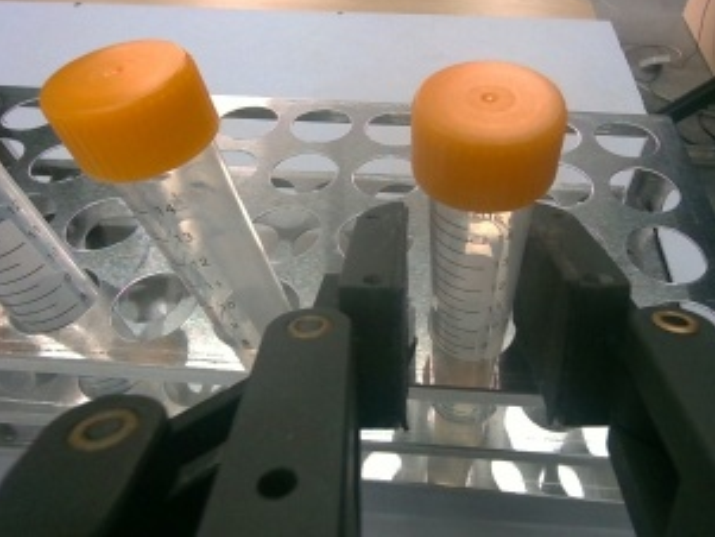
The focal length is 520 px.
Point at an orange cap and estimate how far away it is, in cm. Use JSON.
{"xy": [127, 103], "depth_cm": 6.5}
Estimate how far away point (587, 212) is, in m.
0.134
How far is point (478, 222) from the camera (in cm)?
6.5
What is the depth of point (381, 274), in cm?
7.8
